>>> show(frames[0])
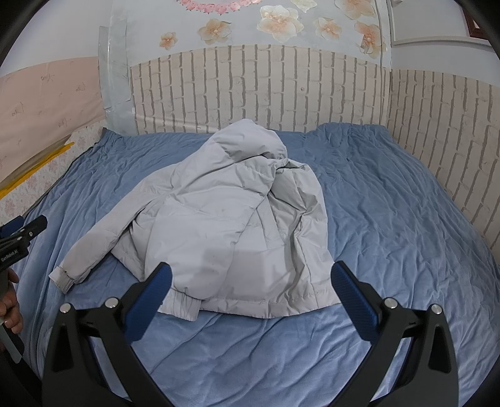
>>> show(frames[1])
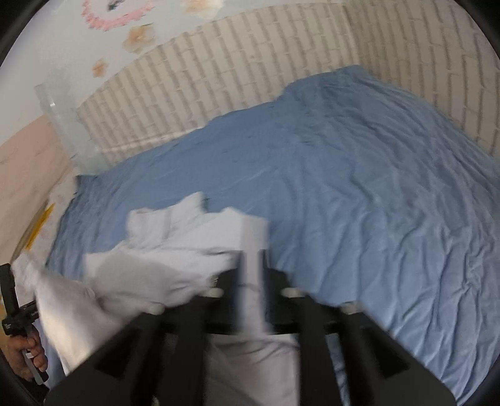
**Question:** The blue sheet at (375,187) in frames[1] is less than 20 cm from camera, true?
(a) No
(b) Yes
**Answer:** a

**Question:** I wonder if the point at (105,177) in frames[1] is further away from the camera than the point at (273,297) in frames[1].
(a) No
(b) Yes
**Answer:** b

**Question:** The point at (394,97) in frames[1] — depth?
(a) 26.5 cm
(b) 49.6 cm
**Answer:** b

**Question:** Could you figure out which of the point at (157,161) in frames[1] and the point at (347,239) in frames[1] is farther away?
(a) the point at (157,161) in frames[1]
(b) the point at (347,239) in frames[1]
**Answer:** a

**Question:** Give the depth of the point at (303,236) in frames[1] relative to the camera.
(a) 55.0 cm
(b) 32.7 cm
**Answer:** b

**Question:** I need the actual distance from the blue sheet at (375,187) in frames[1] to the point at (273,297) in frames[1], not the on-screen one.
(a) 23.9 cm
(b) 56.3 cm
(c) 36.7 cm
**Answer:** c

